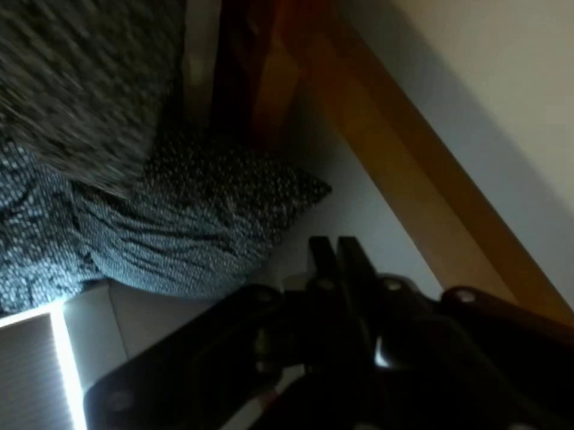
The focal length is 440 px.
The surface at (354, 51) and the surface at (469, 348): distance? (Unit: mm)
roughly 546 mm

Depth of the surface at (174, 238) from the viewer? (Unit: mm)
roughly 901 mm

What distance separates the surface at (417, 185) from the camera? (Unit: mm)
roughly 506 mm

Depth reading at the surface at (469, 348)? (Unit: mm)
roughly 96 mm

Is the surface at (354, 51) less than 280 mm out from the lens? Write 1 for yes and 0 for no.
0

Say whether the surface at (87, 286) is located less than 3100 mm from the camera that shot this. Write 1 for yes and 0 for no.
1

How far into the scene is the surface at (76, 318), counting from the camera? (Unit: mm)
roughly 1354 mm

